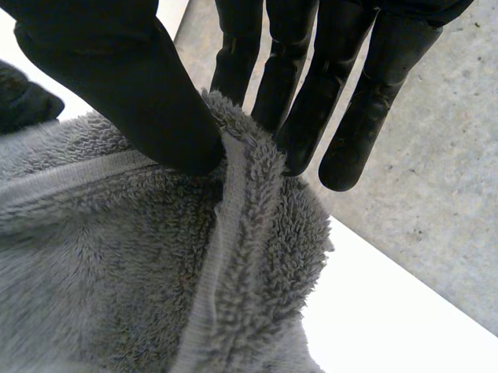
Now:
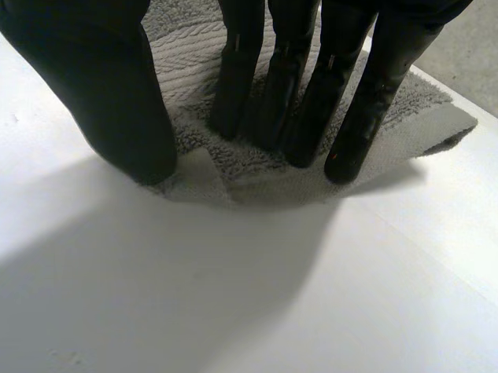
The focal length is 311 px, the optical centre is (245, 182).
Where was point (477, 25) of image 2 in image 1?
out of view
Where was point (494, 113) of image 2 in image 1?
out of view
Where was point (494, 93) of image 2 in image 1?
out of view
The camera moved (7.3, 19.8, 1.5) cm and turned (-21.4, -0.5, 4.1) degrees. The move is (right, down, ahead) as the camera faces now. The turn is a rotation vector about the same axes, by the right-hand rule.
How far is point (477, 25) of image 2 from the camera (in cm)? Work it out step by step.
Same point in image 1: out of view, so can't triangulate
Depth: about 51.1 cm
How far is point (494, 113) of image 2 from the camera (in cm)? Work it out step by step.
Same point in image 1: out of view, so can't triangulate
Depth: about 54.8 cm
